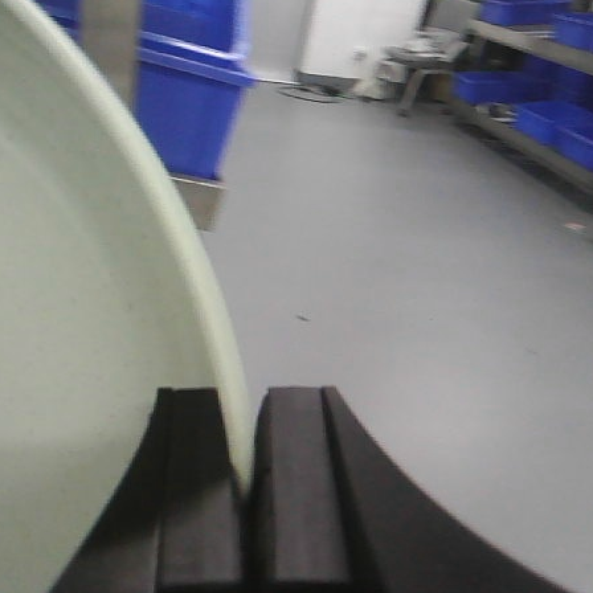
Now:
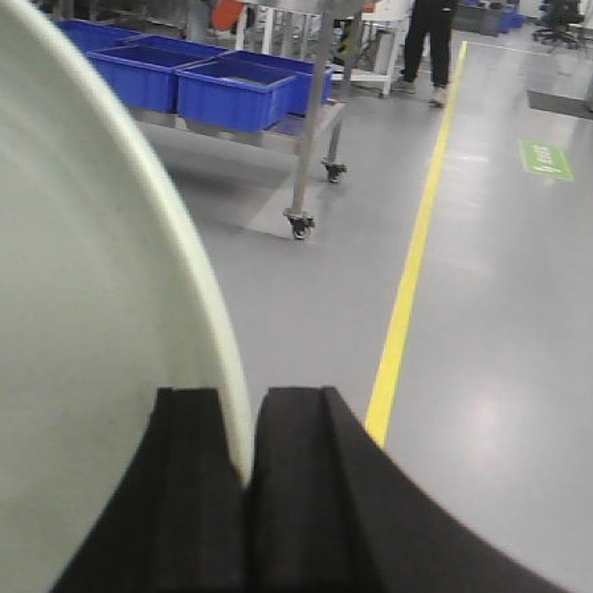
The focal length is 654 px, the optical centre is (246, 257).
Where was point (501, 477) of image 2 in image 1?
out of view
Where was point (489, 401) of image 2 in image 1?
out of view
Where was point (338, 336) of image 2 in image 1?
[582, 411]
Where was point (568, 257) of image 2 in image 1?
out of view
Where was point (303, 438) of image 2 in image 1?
on the gripper
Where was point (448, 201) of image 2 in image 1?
out of view
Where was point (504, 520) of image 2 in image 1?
out of view
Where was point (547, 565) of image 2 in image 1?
out of view
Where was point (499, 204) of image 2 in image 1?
out of view
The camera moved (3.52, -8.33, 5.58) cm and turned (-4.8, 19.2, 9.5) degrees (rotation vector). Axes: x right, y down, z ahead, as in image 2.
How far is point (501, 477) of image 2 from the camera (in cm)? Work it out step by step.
In image 1: out of view, so can't triangulate
Depth: about 148.6 cm
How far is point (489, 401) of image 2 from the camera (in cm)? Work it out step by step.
In image 1: out of view, so can't triangulate
Depth: about 172.4 cm
